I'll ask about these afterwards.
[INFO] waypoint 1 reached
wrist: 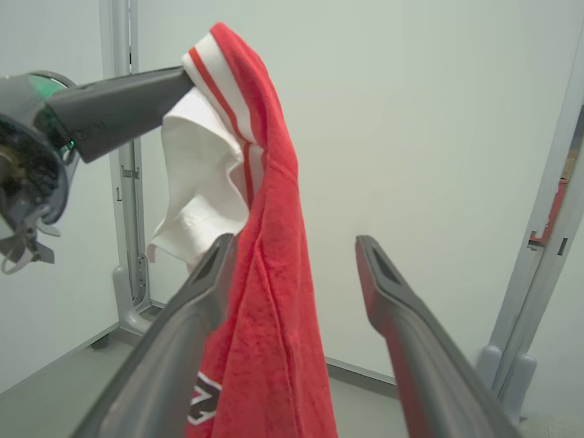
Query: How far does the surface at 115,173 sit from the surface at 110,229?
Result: ~14.5cm.
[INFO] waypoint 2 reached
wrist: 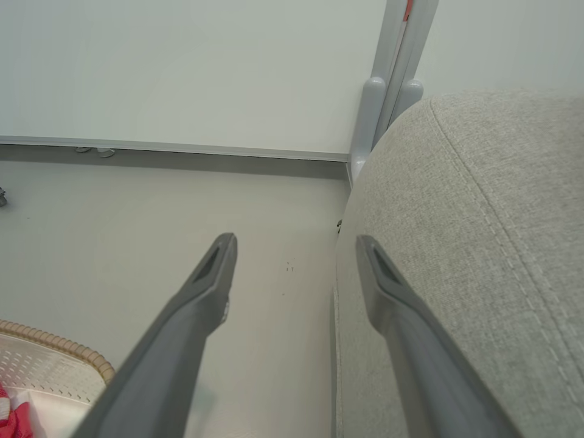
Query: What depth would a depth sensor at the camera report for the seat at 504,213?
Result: ~14.5cm.
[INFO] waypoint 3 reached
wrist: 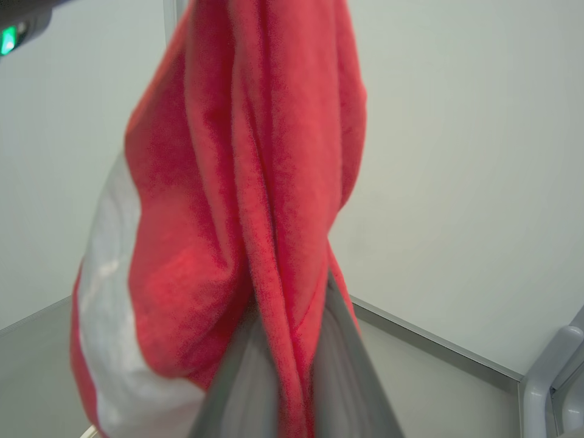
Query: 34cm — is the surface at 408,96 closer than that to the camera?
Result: Nope.
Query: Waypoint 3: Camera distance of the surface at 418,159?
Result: ~58.5cm.
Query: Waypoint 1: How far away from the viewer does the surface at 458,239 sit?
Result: ~62.5cm.
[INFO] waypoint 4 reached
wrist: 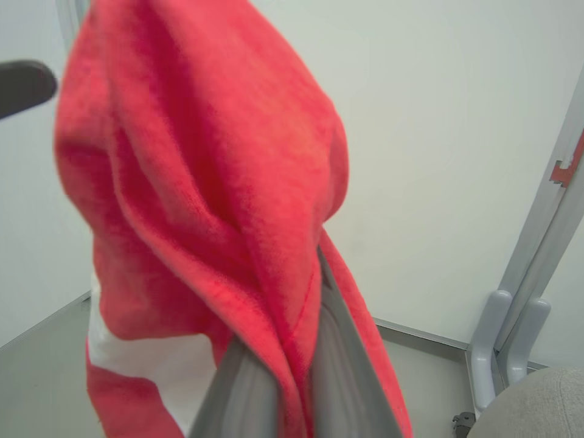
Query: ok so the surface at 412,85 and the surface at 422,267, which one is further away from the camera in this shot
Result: The surface at 422,267.
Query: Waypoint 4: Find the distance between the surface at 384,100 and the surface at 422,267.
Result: ~35.2cm.
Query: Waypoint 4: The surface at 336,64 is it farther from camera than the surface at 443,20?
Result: Yep.
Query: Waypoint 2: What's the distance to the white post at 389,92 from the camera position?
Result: ~54.3cm.
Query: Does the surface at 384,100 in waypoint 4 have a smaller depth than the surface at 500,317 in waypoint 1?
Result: Yep.
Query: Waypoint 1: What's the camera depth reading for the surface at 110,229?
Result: ~75.0cm.
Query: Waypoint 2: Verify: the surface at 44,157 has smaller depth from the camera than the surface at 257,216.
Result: Nope.
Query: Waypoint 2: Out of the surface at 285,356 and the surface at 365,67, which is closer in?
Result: The surface at 285,356.
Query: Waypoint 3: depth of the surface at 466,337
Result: ~65.6cm.
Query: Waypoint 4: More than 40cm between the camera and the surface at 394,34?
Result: Yep.
